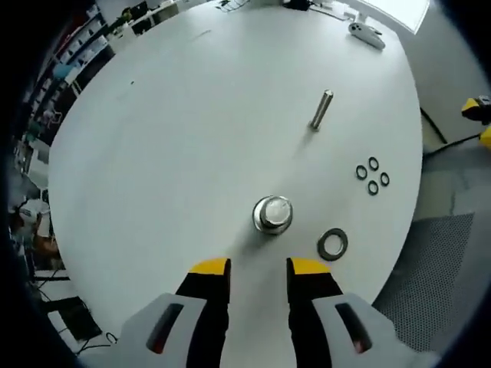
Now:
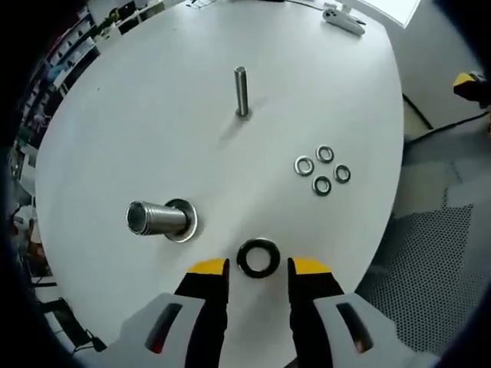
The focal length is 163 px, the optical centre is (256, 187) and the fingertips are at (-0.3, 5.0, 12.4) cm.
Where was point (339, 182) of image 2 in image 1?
[382, 185]
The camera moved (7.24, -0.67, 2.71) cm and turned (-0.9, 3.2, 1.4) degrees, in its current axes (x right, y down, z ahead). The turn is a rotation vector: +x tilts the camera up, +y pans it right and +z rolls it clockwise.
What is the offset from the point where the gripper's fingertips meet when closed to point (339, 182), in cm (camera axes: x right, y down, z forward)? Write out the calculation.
Same point in image 1: (382, 185)
Lens distortion: too large to triangulate
Depth ~ 14.5 cm
Right of the camera ~ 8.1 cm
Down from the camera ~ -0.4 cm
From the fingertips = (right, down, depth) - fingertips = (8.1, -0.4, 14.5) - (-0.3, 5.0, 12.4) = (8.4, -5.4, 2.1) cm
Would the fingertips close on that exact spot? no
